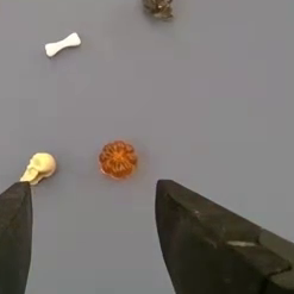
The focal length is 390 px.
The orange pumpkin located at x=118, y=158 appears at a camera distance of 23.8 centimeters.
The white bone located at x=62, y=44 is at a depth of 26.0 centimeters.
The camera's distance to the dark trinket located at x=157, y=0 comes out to 26.3 centimeters.
Measured from the camera, the surface at x=241, y=198 is 24.3 centimeters away.
The surface at x=159, y=167 lies at roughly 24.5 centimeters from the camera.
The camera is separated from the surface at x=69, y=106 by 25.2 centimeters.
As far as I can tell, the surface at x=116, y=47 is 26.5 centimeters from the camera.
